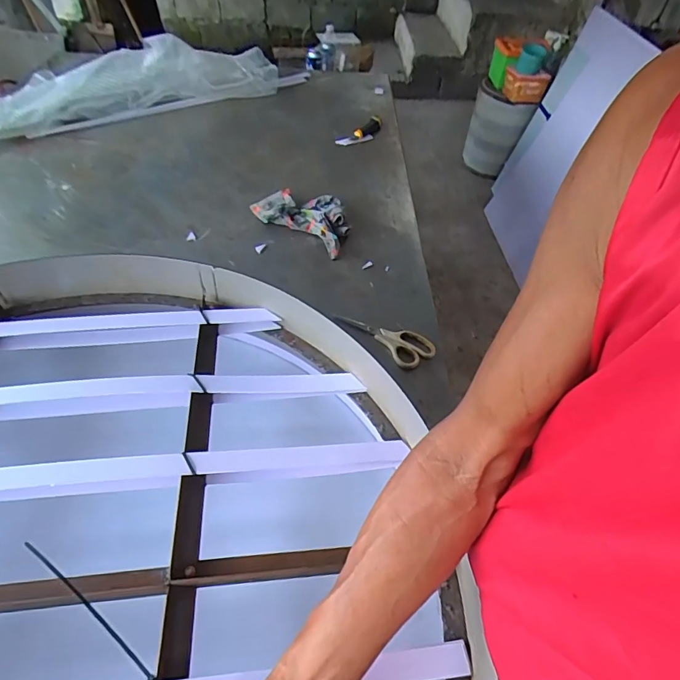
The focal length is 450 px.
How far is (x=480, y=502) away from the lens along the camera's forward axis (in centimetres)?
36.3

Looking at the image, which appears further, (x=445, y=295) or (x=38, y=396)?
(x=445, y=295)

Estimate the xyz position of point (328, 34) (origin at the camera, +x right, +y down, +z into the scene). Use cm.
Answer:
(-5.1, -137.3, 203.0)

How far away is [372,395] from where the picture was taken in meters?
0.623

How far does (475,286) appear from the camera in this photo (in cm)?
208.3

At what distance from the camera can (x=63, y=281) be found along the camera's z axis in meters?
0.695

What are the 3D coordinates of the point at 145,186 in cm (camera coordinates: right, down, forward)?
(-47.5, -37.4, 110.4)

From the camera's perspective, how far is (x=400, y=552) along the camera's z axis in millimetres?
361

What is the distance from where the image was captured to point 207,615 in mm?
514

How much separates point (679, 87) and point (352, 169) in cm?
108.0

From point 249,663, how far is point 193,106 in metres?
1.443

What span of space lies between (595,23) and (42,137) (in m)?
2.460

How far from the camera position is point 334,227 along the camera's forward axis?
0.999 meters

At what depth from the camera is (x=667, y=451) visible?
0.657 feet

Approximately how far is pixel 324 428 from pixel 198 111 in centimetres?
117.3

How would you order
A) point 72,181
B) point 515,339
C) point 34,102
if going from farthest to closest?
point 34,102 > point 72,181 > point 515,339

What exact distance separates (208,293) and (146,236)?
0.350 m

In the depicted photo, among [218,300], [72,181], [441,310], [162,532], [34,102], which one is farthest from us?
[441,310]

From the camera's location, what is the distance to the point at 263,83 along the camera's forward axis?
151.8 centimetres

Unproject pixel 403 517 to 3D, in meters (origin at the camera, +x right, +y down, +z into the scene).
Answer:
(0.052, 0.144, 0.366)

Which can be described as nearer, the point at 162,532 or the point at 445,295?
the point at 162,532

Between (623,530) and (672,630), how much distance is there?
0.045m

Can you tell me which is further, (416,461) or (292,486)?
(292,486)
